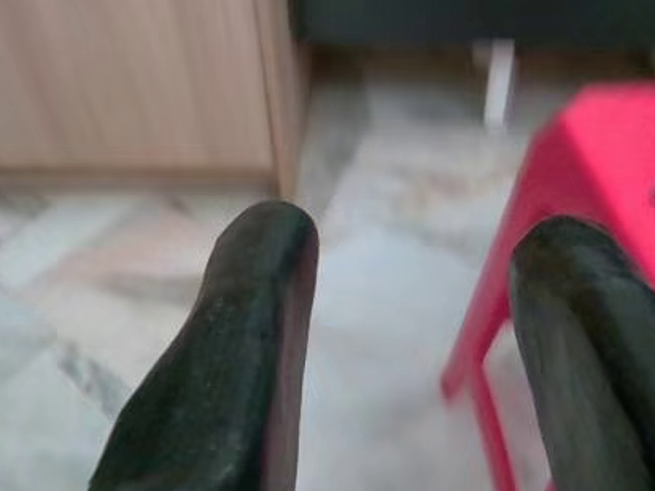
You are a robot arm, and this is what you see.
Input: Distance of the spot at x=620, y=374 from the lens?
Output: 6.4 cm
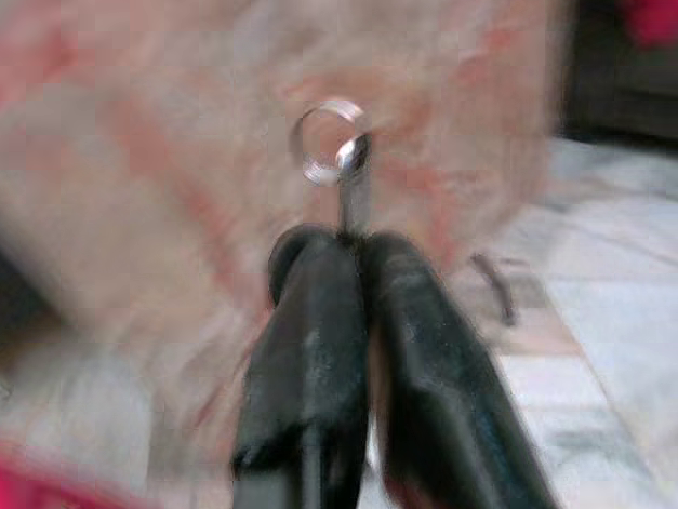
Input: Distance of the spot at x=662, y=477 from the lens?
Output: 73.8 cm
